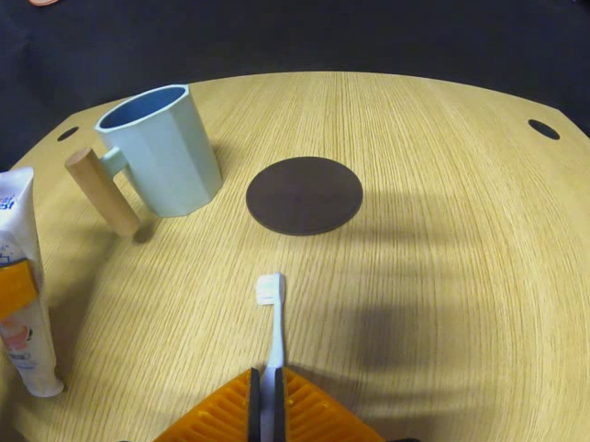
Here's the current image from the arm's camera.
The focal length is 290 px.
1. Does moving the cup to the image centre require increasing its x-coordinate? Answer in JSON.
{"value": "yes"}
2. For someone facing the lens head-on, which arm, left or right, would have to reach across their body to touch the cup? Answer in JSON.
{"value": "left"}
